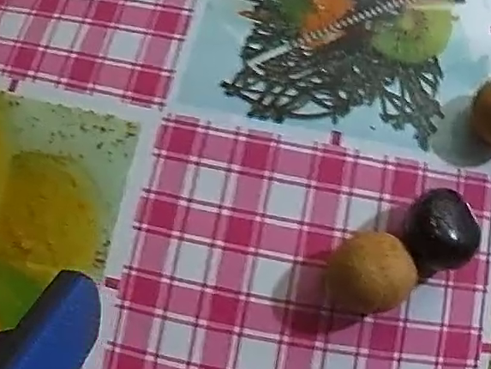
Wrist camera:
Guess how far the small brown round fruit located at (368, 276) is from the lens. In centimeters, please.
14 centimeters.
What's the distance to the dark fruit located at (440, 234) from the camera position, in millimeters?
149 millimeters.
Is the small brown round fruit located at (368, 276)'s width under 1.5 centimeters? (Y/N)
N.
